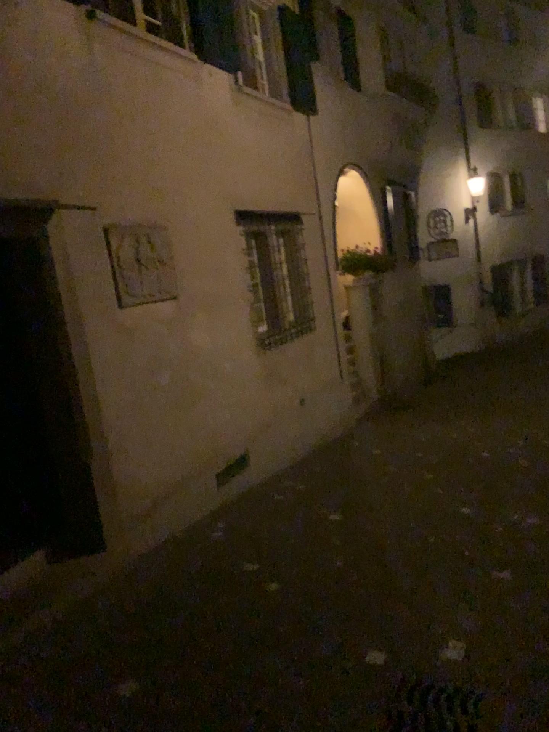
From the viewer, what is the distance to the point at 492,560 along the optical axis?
391 centimetres

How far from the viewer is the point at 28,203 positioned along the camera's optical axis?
3742 mm

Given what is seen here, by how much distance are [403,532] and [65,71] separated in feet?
13.1

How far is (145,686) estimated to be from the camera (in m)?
2.82

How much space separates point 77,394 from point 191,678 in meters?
1.97

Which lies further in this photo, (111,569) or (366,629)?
(111,569)

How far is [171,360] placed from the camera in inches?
196

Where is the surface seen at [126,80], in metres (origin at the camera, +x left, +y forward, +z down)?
(1.14, 4.72, -2.14)

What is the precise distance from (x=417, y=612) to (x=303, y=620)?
62 centimetres

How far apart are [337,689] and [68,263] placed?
2.96 m

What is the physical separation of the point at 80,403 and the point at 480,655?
278 centimetres

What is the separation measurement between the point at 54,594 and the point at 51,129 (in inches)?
115

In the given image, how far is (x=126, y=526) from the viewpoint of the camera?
4461 millimetres

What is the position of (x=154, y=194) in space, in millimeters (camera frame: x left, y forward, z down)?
(957, 4938, -1318)

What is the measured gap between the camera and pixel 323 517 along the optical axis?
4.92 meters

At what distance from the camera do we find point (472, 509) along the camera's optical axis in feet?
15.9

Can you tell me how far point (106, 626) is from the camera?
339cm

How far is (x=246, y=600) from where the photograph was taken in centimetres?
360

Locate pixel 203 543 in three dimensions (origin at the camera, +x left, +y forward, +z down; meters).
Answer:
(0.52, 4.56, 1.38)
